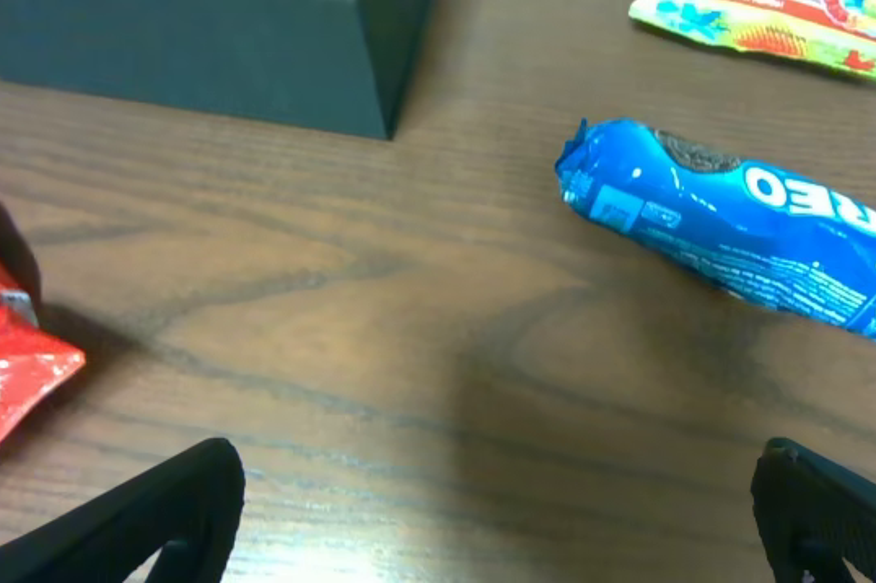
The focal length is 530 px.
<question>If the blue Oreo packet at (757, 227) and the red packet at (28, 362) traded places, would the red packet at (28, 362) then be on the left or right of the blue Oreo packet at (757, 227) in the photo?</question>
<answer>right</answer>
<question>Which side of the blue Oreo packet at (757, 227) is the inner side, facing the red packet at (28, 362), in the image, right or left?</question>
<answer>left</answer>
